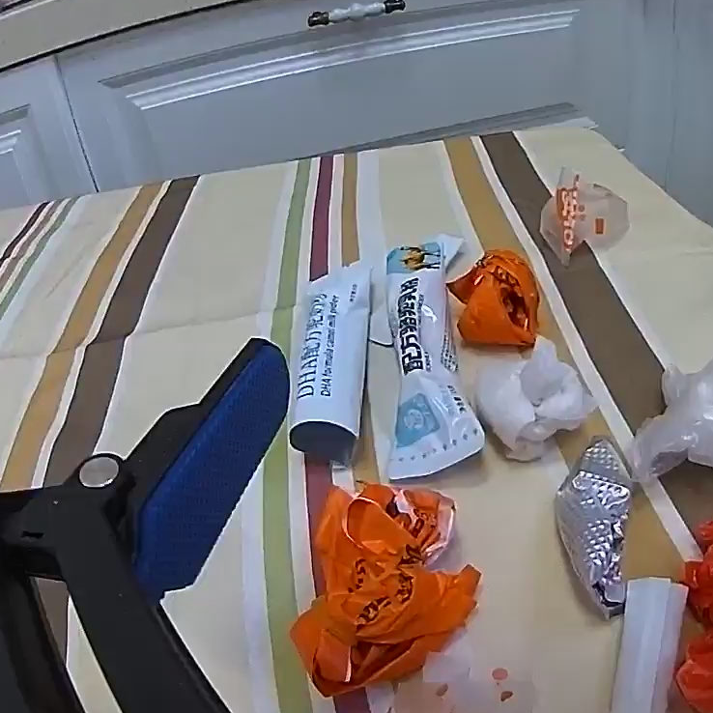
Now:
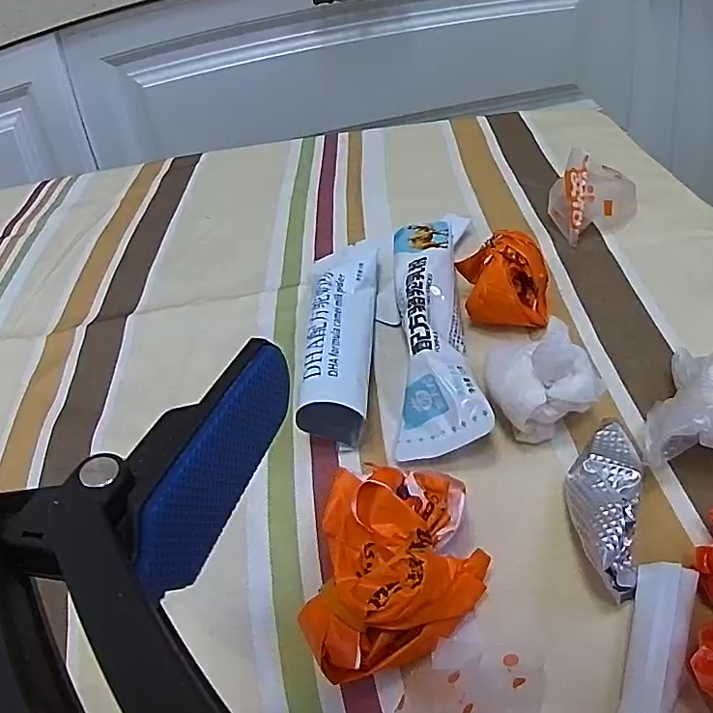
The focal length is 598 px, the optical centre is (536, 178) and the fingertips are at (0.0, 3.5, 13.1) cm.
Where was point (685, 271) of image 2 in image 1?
[677, 288]
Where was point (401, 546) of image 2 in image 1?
[391, 562]
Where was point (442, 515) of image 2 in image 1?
[431, 532]
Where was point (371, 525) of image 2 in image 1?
[361, 541]
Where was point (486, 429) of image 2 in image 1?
[476, 447]
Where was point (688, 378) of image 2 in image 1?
[677, 394]
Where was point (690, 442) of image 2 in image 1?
[679, 457]
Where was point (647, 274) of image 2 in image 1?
[639, 292]
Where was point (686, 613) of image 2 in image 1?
[674, 627]
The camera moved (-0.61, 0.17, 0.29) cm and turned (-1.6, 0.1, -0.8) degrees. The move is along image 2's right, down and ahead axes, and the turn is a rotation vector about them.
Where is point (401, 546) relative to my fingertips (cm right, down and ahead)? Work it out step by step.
In image 1: (391, 562)
Lens distortion: too large to triangulate
Depth ≈ 15.2 cm
Right of the camera ≈ -4.1 cm
Down from the camera ≈ 11.1 cm
From the fingertips = (right, down, depth) − fingertips = (-4.1, 11.1, 15.2) − (0.0, 3.5, 13.1) = (-4.1, 7.6, 2.1) cm
Between the fingers? no
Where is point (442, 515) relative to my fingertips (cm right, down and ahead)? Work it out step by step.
In image 1: (431, 532)
Lens distortion: too large to triangulate
Depth ≈ 16.9 cm
Right of the camera ≈ -3.1 cm
Down from the camera ≈ 10.9 cm
From the fingertips = (right, down, depth) − fingertips = (-3.1, 10.9, 16.9) − (0.0, 3.5, 13.1) = (-3.1, 7.4, 3.8) cm
Between the fingers? no
